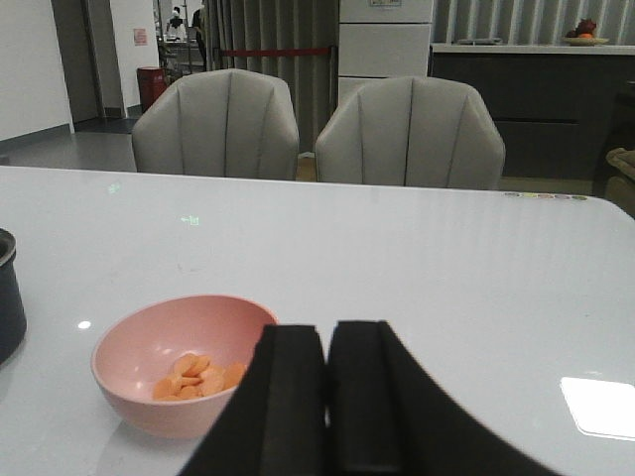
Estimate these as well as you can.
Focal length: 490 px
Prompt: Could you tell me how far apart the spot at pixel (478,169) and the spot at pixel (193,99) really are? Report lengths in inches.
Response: 32

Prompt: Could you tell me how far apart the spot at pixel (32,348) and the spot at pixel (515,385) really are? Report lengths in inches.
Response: 17

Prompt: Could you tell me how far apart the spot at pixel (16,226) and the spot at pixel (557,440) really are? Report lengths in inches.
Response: 29

